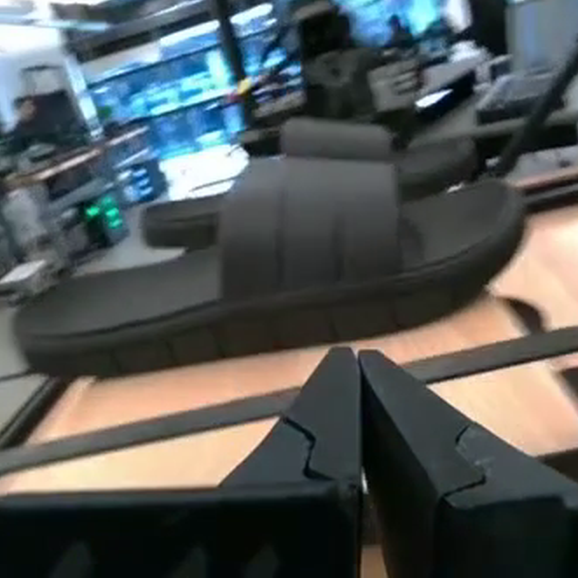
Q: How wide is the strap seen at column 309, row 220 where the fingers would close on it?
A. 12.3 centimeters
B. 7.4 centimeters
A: B
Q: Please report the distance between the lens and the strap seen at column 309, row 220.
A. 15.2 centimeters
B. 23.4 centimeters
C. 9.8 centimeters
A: B
